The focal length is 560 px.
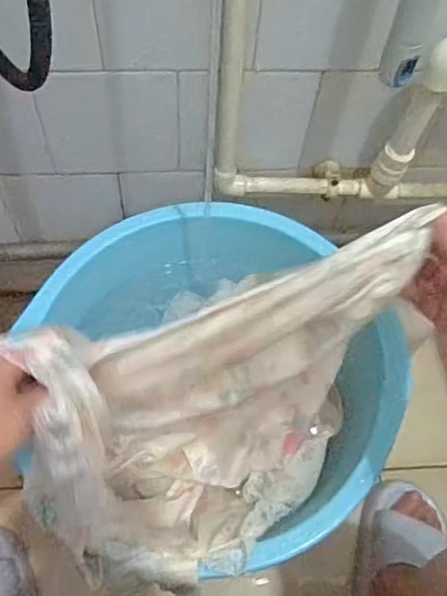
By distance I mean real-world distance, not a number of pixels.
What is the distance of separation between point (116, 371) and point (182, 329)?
0.203 ft

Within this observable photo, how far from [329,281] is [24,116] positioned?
1.326ft

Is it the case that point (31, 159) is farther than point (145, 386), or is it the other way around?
point (31, 159)

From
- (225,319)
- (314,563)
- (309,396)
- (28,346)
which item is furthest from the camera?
(314,563)

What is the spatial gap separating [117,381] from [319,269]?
17.3cm

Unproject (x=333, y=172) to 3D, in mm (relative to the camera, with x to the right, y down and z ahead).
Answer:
(138, -158, 710)

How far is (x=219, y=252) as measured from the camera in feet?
2.038

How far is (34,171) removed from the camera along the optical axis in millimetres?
671

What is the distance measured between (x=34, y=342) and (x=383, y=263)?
0.777ft

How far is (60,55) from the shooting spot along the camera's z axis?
0.542 m

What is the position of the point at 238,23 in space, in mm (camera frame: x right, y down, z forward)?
(13, -245, 506)

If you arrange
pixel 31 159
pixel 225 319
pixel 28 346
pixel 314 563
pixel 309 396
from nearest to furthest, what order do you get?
1. pixel 28 346
2. pixel 225 319
3. pixel 309 396
4. pixel 31 159
5. pixel 314 563

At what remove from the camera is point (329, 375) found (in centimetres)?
44.4

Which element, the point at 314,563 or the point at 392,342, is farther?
the point at 314,563

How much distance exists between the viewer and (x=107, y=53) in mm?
545

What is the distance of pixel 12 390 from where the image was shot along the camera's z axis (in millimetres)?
347

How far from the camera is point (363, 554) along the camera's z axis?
0.772m

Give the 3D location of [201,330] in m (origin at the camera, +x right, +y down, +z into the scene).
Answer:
(-0.016, 0.023, 0.409)

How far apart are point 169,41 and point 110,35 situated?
0.056m

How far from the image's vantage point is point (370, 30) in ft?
1.786

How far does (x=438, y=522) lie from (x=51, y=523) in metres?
0.557

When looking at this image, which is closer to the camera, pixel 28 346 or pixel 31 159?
pixel 28 346

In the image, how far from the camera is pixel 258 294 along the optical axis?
398 millimetres
